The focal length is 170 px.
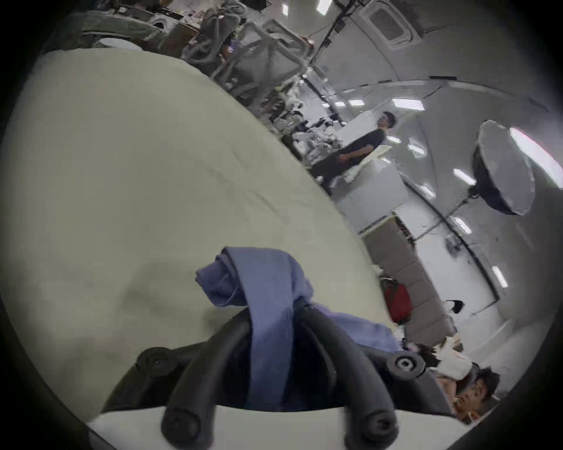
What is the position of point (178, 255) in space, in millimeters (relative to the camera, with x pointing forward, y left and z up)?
(134, 96, -27)

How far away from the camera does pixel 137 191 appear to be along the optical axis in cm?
12.5

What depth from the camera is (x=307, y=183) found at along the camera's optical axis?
0.815 meters

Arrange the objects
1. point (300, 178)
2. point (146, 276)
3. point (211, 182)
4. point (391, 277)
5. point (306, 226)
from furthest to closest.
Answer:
point (391, 277) > point (300, 178) > point (306, 226) > point (211, 182) > point (146, 276)

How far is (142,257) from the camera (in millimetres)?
104

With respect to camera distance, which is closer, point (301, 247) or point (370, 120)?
point (301, 247)

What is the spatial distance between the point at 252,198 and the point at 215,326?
227mm

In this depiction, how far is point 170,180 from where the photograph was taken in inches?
6.65

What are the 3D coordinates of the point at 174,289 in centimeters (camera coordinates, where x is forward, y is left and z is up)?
(11.4, 8.9, -5.3)

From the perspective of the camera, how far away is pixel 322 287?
1.040 feet

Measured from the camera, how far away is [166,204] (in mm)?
149

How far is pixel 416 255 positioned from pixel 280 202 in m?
1.186

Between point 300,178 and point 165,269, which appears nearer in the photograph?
point 165,269

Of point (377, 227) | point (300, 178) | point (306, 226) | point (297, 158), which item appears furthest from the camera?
point (297, 158)

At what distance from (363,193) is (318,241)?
3.273 m

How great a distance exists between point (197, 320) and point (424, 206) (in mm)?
8646

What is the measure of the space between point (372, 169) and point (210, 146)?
3.813 meters

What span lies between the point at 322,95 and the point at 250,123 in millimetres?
7374

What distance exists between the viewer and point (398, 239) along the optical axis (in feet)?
3.758

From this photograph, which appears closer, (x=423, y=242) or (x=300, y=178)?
(x=300, y=178)

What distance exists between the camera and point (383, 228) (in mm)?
1315

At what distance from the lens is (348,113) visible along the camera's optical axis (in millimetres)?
5852

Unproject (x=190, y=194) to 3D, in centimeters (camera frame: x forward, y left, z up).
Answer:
(18.4, 11.3, 3.8)
